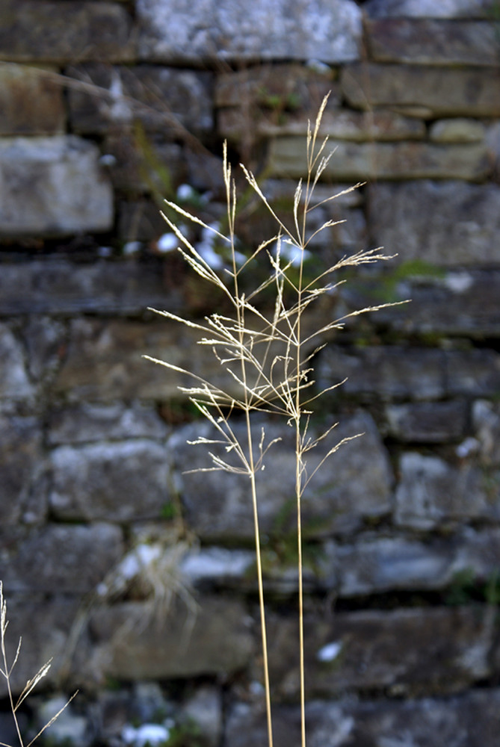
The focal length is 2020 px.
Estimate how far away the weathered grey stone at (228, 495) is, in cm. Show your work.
Edges: (179, 484), (391, 470)
Actual size ≈ 38.0 cm
Size in pixels = √((391 − 179)² + (484 − 470)²) = 212 px
Distance from the camera = focal length × actual size ÷ size in pixels = 2020 × 38.0 ÷ 212 = 362.1 cm
